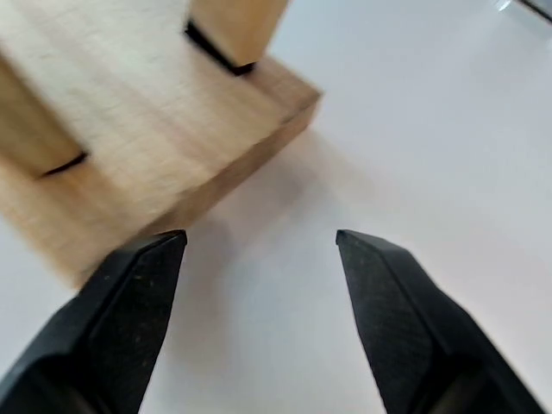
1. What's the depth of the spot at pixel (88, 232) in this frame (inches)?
Around 3 in.
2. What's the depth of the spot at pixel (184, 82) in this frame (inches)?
Around 5 in.
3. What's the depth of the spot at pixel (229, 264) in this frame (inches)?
Around 4 in.
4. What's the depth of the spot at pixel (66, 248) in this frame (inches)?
Around 3 in.
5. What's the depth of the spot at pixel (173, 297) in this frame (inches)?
Around 4 in.
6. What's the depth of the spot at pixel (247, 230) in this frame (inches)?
Around 5 in.
